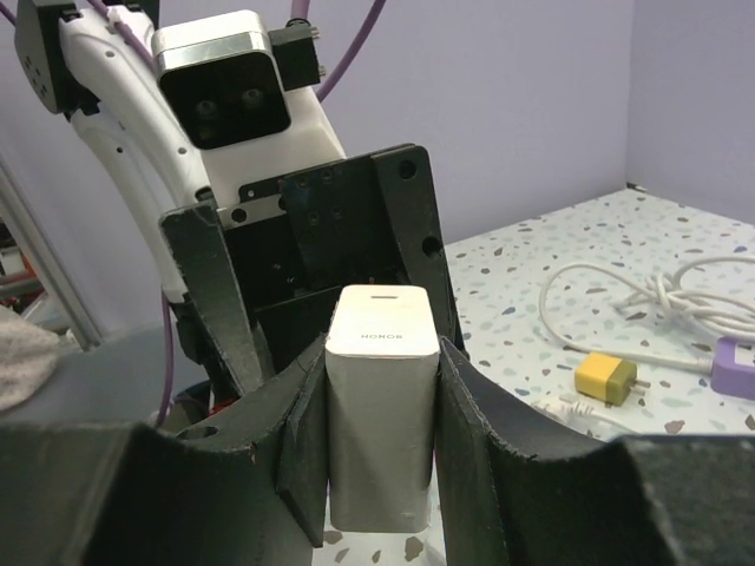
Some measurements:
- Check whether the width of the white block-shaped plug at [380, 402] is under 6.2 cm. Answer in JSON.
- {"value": true}
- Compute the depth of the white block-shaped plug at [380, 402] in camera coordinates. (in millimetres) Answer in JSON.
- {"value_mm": 113}
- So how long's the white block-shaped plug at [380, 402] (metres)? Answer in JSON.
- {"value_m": 0.071}
